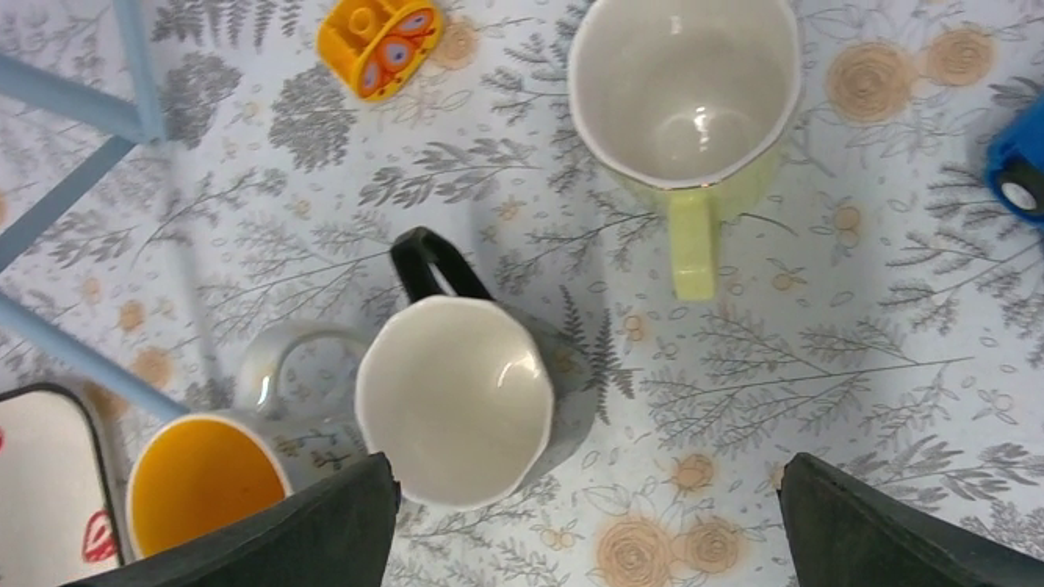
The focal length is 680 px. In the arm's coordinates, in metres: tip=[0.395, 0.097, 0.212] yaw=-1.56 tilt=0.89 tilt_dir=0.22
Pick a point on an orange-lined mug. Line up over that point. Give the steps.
Orange-lined mug: pixel (226, 462)
Going straight down, the gripper lands at: (692, 414)
Gap right in the image: about -0.216 m
Gap up in the image: about -0.022 m
Image right, in the arm's axes = (cos(yaw), sin(yaw)) = (cos(-1.56), sin(-1.56)) = (0.011, -1.000)
Image up, in the arm's axes = (-sin(yaw), cos(yaw)) = (1.000, 0.011)
Move = gap right * image right + gap up * image up = -0.216 * (0.011, -1.000) + (-0.022) * (1.000, 0.011) = (-0.024, 0.216) m
New position = tip + move = (0.395, 0.097) + (-0.024, 0.216) = (0.371, 0.313) m
Distance to move = sqrt((-0.024)^2 + 0.216^2) = 0.217 m
Lined up before moving (within 0.02 m)? 0.217 >= 0.02, so no
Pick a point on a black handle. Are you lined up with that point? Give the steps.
Black handle: pixel (420, 251)
Going straight down, the gripper lands at: (692, 414)
Gap right in the image: about -0.100 m
Gap up in the image: about 0.071 m
Image right, in the arm's axes = (cos(yaw), sin(yaw)) = (cos(-1.56), sin(-1.56)) = (0.011, -1.000)
Image up, in the arm's axes = (-sin(yaw), cos(yaw)) = (1.000, 0.011)
Move = gap right * image right + gap up * image up = -0.100 * (0.011, -1.000) + 0.071 * (1.000, 0.011) = (0.070, 0.101) m
New position = tip + move = (0.395, 0.097) + (0.070, 0.101) = (0.465, 0.198) m
Distance to move = sqrt(0.070^2 + 0.101^2) = 0.123 m
Lined up (within 0.02 m)? 0.123 >= 0.02, so no
